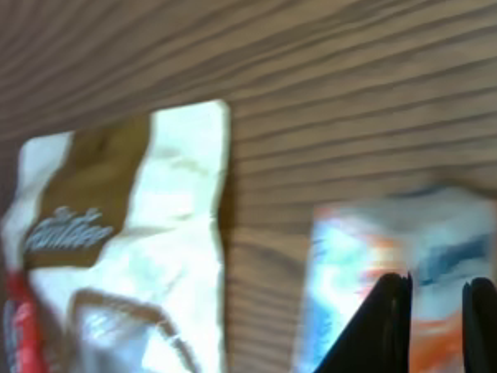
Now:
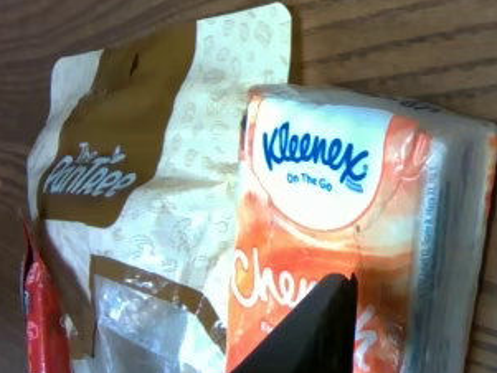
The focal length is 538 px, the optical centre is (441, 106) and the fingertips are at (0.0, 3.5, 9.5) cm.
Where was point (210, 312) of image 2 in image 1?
[169, 323]
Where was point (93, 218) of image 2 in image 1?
[75, 263]
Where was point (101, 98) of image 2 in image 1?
[72, 171]
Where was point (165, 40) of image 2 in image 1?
[128, 126]
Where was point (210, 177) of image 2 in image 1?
[169, 225]
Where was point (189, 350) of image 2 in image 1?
[151, 357]
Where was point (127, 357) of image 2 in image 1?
[103, 367]
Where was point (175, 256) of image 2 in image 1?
[144, 285]
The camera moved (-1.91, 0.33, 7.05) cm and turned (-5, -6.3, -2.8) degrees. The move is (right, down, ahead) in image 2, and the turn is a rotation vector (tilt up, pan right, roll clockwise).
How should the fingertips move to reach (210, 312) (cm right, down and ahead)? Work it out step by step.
In image 1: (169, 323)
Lens distortion: small
With the camera's turn undone = (169, 323) rotated by (5, 6.3, 2.8) degrees = (238, 250)
Disparity in y = 250 - 312 = -62 px
Pixels from centre = 250 - 106 = 144 px
Depth = (focal length * move down - pixels from centre * move ahead) / disparity = (538 * 0.33 - 144 * 7.05) / (-62) = (177.54 - 1015.2) / (-62) = -837.66 / (-62) = 13.5 cm
Right of the camera = (x - centre x) * depth / focal length = (210 - 441) * 13.5 / 538 = -5.8 cm
Down from the camera = (y - centre y) * depth / focal length = (312 - 106) * 13.5 / 538 = 5.2 cm
Offset = (right, down, depth) - fingertips = (-5.8, 5.2, 13.5) - (0.0, 3.5, 9.5) = (-5.8, 1.7, 4.0) cm
Between the fingers? no
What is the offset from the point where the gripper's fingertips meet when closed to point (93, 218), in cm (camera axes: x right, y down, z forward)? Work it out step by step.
In image 1: (75, 263)
Lens distortion: small
With the camera's turn undone = (75, 263) rotated by (5, 6.3, 2.8) degrees = (156, 190)
Disparity in x = 156 - 93 = 63 px
Pixels from centre = 156 - 441 = -285 px
Depth = (focal length * move right - pixels from centre * move ahead) / disparity = (538 * (-1.91) - (-285) * 7.05) / 63 = (-1027.58 - (-2009.25)) / 63 = 981.67 / 63 = 15.6 cm
Right of the camera = (x - centre x) * depth / focal length = (93 - 441) * 15.6 / 538 = -10.1 cm
Down from the camera = (y - centre y) * depth / focal length = (218 - 106) * 15.6 / 538 = 3.2 cm
Offset = (right, down, depth) - fingertips = (-10.1, 3.2, 15.6) - (0.0, 3.5, 9.5) = (-10.1, -0.3, 6.1) cm
Between the fingers? no
